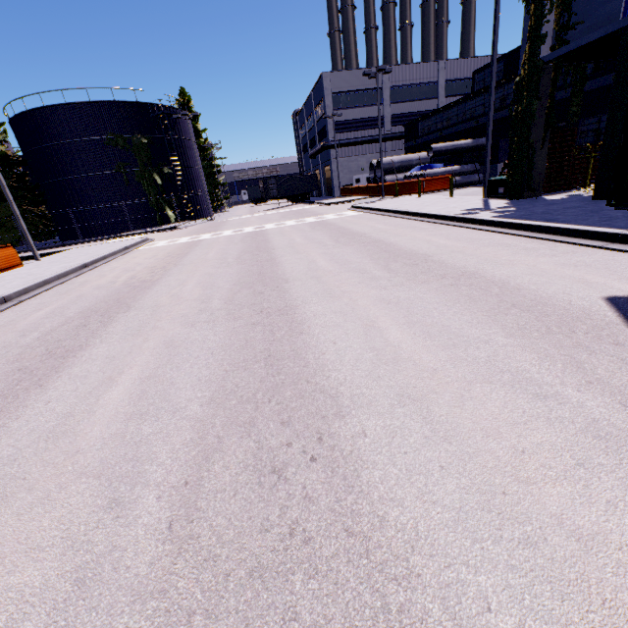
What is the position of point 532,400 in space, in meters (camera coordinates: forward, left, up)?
(2.87, -1.99, -0.79)

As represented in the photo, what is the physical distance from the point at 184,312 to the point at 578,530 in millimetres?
6498

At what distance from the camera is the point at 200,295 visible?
7594 mm

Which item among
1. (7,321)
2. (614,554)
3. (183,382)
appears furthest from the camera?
(7,321)

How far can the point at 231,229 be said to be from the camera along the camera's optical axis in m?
22.9

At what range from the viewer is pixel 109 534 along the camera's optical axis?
222 cm

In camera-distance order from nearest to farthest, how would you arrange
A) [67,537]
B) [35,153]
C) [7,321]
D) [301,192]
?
[67,537]
[7,321]
[35,153]
[301,192]

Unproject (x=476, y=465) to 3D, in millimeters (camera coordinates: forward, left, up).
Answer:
(2334, -1207, -1127)

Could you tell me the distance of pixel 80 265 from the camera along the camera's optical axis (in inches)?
541

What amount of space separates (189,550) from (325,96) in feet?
161

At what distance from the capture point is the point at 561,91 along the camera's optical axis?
20.9 metres

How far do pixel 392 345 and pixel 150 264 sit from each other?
1204cm

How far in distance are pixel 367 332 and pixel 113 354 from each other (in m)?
4.08

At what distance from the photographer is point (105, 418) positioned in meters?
3.51

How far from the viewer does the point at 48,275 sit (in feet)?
40.1

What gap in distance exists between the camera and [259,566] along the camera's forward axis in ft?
6.23

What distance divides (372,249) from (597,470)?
27.0 ft

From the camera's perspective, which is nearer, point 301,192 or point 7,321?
point 7,321

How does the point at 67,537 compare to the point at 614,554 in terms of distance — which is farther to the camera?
the point at 67,537

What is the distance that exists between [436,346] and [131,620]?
3.62 meters

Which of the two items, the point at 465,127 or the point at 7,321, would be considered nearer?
the point at 7,321

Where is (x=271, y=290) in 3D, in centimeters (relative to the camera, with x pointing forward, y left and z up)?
(718, 98, 53)

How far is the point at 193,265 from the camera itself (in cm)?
1145
